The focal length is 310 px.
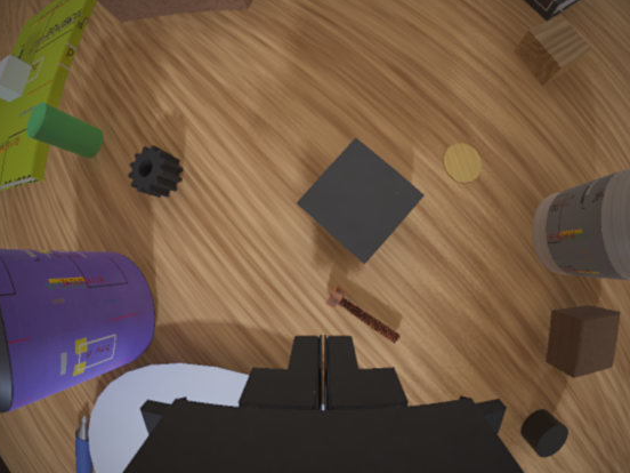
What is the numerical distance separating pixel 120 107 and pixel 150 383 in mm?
192

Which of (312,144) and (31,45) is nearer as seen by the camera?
(312,144)

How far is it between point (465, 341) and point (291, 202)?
0.12 meters

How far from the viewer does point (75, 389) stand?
182 millimetres

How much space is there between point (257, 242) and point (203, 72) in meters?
0.12

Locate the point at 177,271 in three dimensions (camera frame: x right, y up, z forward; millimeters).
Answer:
(-82, -21, 171)

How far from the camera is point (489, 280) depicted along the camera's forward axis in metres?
0.15

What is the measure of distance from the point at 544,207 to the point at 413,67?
109mm

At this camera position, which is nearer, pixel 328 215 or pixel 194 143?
pixel 328 215

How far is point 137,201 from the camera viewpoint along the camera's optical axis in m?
0.18

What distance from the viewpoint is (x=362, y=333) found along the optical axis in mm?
155

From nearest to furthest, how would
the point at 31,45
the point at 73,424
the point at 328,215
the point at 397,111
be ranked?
1. the point at 328,215
2. the point at 397,111
3. the point at 73,424
4. the point at 31,45

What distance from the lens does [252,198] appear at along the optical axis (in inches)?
6.57

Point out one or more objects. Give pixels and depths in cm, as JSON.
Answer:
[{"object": "cube", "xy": [360, 200], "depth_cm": 12.2}, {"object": "cap", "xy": [543, 433], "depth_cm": 11.4}, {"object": "gear", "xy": [159, 175], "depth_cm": 15.5}, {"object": "can", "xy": [47, 320], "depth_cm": 9.0}, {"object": "bolt", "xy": [361, 314], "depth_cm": 14.7}, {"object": "block", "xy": [582, 339], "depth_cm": 10.7}]

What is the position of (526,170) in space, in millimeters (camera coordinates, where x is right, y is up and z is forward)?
(121, 37, 146)

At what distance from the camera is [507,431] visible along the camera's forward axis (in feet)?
0.45

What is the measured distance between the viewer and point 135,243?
0.18 m

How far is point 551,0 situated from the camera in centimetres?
12.7
